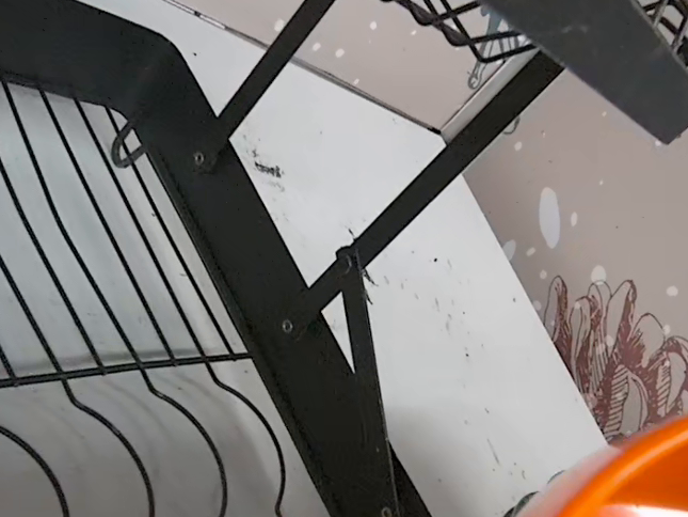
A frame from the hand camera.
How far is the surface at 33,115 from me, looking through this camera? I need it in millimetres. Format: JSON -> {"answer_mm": 368}
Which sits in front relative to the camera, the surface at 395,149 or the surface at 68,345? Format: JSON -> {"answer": "surface at 68,345"}
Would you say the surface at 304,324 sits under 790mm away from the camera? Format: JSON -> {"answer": true}
